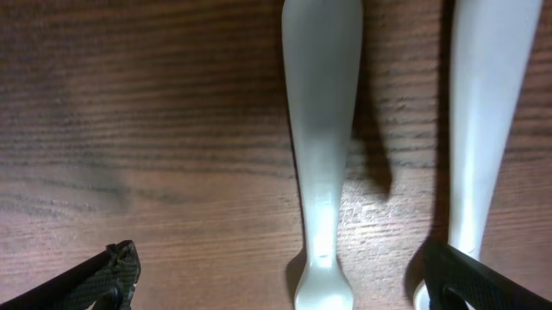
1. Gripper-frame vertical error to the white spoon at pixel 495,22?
7.2 cm up.
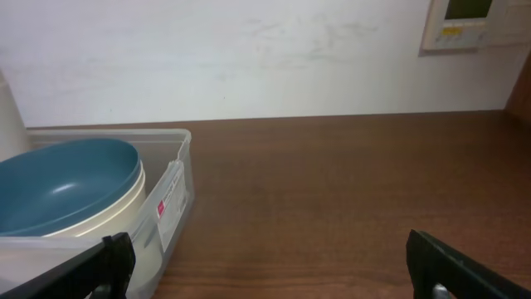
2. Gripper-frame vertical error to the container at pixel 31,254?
8.2 cm down.
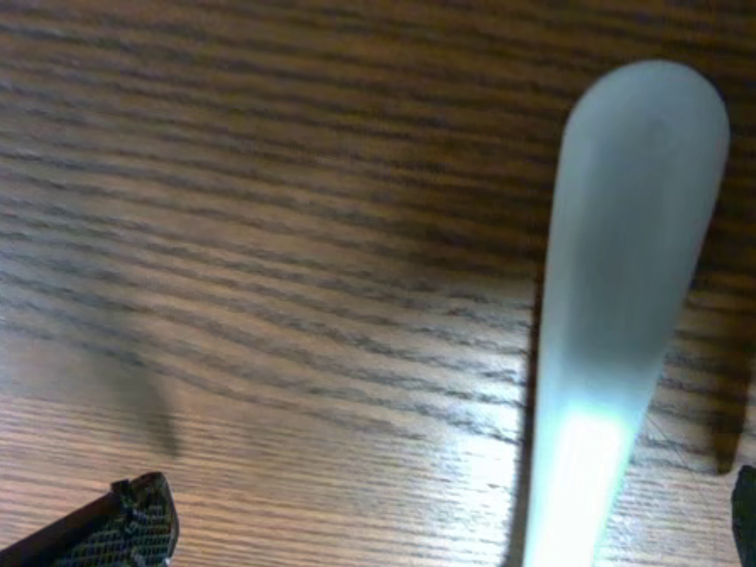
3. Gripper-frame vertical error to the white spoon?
6.1 cm up.
